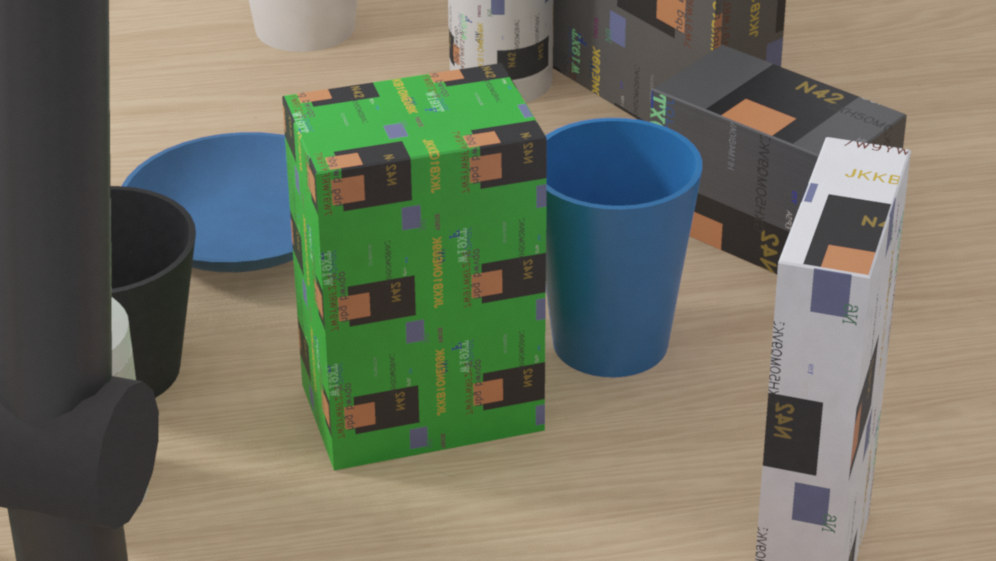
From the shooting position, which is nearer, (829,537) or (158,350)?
(829,537)

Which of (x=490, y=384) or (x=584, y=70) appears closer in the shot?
(x=490, y=384)

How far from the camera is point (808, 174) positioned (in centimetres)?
110.6

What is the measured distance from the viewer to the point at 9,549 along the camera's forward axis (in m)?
0.984

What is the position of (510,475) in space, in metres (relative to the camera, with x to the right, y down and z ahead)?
(0.006, 0.088, 1.023)

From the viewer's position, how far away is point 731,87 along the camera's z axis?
1150 mm

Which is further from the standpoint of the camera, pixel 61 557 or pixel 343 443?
pixel 343 443

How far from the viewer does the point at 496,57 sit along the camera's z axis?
1274 millimetres

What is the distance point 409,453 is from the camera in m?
1.032

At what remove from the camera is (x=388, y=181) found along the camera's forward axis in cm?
94.7

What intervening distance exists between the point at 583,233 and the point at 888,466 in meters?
0.174

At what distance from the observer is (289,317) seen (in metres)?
1.124

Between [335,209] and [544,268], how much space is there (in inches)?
4.08

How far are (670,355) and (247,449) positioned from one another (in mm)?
210

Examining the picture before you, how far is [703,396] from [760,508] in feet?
0.588

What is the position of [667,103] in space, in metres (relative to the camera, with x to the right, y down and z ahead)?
(0.086, -0.089, 1.147)

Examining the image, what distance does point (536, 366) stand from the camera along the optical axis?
1025mm
